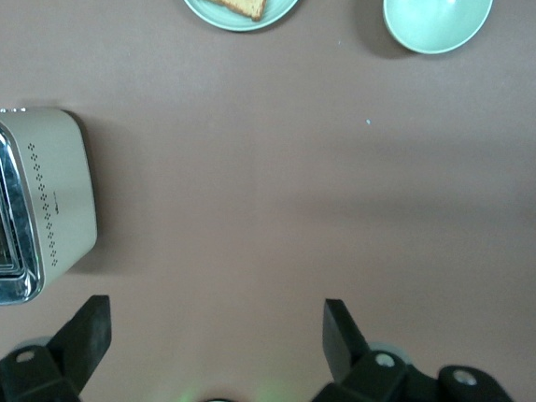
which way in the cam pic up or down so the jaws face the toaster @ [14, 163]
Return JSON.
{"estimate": "up"}

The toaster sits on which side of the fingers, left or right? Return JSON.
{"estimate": "left"}

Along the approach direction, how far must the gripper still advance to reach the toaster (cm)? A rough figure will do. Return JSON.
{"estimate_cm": 27}

